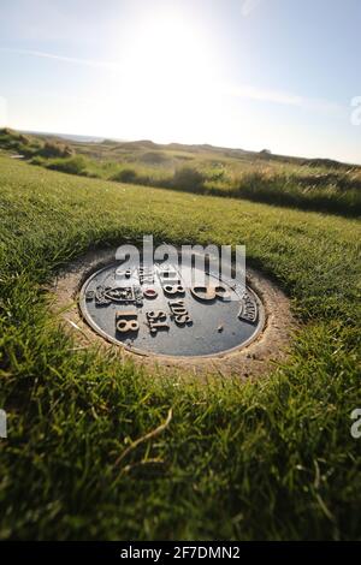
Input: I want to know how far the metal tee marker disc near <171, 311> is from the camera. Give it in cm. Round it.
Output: 65cm
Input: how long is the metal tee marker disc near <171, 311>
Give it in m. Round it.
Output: 0.30m
